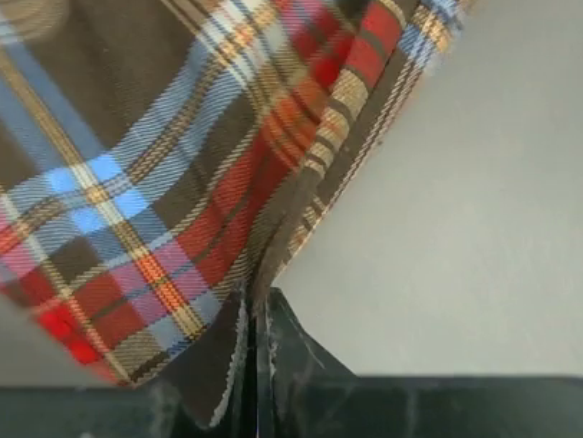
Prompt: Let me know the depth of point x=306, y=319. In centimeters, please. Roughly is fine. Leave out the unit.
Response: 31

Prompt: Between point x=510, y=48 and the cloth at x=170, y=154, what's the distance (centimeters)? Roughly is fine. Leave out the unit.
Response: 22

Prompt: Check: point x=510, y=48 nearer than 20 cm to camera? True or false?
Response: false

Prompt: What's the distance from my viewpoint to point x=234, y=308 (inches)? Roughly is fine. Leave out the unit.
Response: 5

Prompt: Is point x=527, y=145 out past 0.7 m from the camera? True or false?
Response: false

